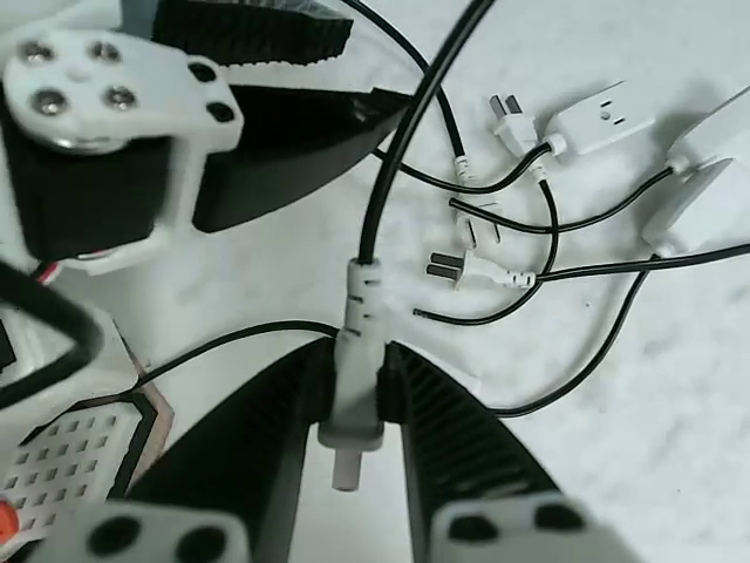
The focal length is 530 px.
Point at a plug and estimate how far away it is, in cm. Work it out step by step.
Position in the image: (611, 116)
Endpoints: (550, 145), (642, 101)
Size in pixels = sqrt((642 - 550)^2 + (145 - 101)^2) = 102 px
Real size: about 5.2 cm
Distance from the camera = focal length * real size / size in pixels = 530 * 5.2 / 102 = 27.0 cm
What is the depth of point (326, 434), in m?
0.13
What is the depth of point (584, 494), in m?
0.25
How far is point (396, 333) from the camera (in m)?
0.27
